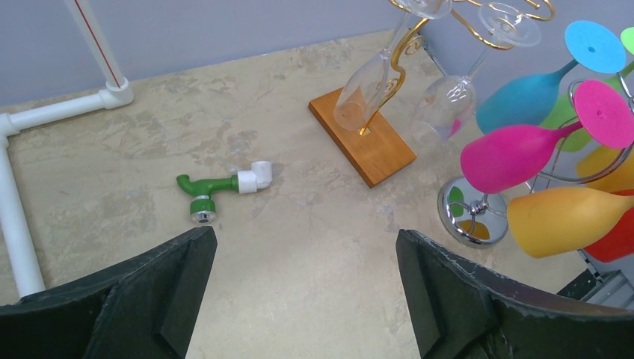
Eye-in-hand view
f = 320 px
If someone at the camera is told to take the rightmost of the two, which do they pick, the yellow goblet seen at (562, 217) or the green fitting?
=> the yellow goblet
From the viewpoint of someone standing in front of the camera but facing away from the lens, on which side, right or left, does the green fitting sit relative to the yellow goblet?
=> left
